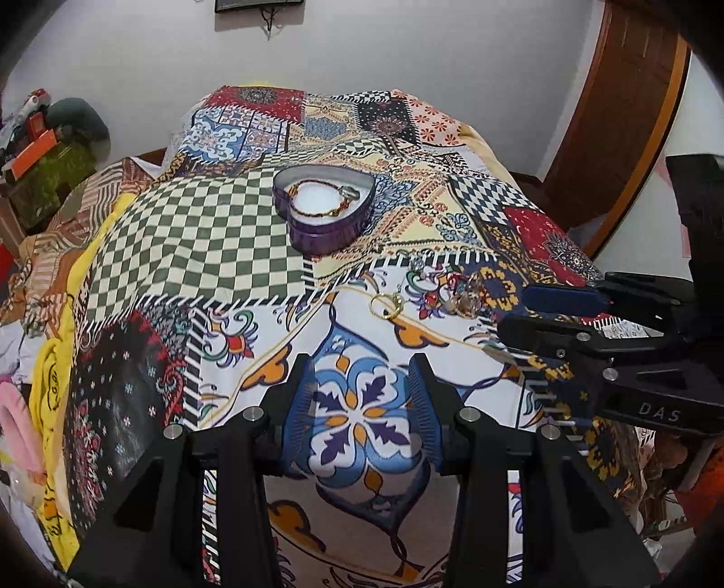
Do you have the bedspread in sight? True or false?
=> True.
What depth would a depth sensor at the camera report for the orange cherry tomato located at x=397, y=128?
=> No orange cherry tomato in view, so I can't say.
